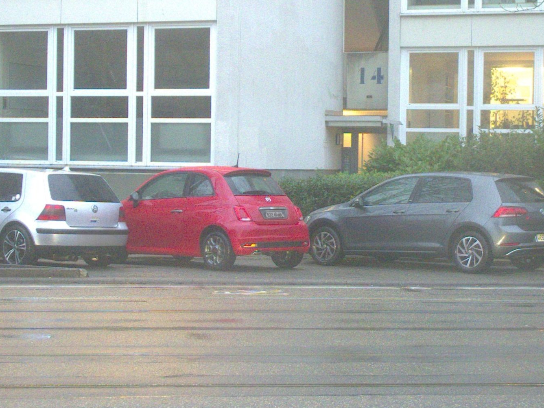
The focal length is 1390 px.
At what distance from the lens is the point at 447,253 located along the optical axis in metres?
20.2

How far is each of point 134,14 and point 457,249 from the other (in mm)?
10856

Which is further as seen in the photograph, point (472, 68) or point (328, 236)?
point (472, 68)

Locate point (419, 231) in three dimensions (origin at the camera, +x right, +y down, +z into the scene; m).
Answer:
(2.17, 0.40, 20.48)

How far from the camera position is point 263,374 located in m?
10.2

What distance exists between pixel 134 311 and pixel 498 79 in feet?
84.4

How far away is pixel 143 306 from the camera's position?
14.9 metres

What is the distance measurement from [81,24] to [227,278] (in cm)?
1106

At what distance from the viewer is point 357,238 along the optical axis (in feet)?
69.5

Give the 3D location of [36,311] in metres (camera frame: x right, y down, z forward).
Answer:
(-2.38, 1.08, 14.08)

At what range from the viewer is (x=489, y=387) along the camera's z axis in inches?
392

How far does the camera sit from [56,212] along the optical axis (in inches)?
745

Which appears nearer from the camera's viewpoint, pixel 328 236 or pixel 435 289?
pixel 435 289

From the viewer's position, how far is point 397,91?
34547 mm

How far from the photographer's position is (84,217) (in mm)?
19104

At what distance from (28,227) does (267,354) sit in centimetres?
857

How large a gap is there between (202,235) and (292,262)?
1.50 metres

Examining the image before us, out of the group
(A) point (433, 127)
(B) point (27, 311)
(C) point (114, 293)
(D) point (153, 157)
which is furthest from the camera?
(A) point (433, 127)

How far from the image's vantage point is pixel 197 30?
91.6 ft

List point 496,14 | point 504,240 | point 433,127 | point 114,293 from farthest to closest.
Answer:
point 433,127 > point 496,14 > point 504,240 > point 114,293

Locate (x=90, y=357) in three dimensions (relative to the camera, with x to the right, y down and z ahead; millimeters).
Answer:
(-1435, 1206, 10999)

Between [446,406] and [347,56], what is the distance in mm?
25508

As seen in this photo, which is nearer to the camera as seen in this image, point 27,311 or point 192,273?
point 27,311
